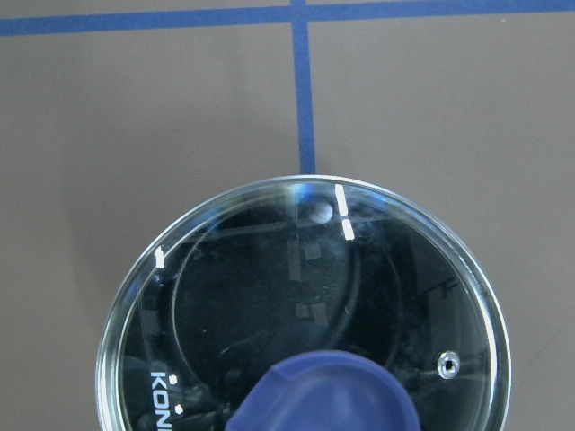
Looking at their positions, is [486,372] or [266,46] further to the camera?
[266,46]

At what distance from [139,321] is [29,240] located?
12.0 centimetres

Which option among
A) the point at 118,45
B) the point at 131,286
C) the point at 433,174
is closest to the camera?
the point at 131,286

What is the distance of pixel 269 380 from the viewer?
0.144 metres

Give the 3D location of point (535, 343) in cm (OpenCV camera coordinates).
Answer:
(17.3, 8.9, 29.1)

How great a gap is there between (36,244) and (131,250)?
5.8cm

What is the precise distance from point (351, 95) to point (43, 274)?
225 millimetres

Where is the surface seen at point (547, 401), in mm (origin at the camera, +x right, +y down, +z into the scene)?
(186, 132, 296)

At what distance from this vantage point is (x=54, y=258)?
0.261m

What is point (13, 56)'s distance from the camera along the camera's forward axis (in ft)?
0.814

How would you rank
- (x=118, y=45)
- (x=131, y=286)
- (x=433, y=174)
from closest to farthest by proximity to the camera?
(x=131, y=286) < (x=118, y=45) < (x=433, y=174)

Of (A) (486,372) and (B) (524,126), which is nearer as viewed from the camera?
(A) (486,372)

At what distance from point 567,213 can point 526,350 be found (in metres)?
0.099

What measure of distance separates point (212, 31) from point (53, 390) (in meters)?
0.249

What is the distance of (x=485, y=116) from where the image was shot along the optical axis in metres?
0.273

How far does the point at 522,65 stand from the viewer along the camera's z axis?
0.892 ft

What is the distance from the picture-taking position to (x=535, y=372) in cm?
29.3

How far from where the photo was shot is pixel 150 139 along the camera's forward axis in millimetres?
258

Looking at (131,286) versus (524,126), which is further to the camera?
(524,126)

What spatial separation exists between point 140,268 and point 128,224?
3.33 inches

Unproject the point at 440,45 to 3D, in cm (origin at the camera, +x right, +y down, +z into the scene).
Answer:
(9.8, -11.0, 26.7)

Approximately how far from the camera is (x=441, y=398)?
0.657 ft

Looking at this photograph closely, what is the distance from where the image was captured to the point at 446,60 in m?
0.268
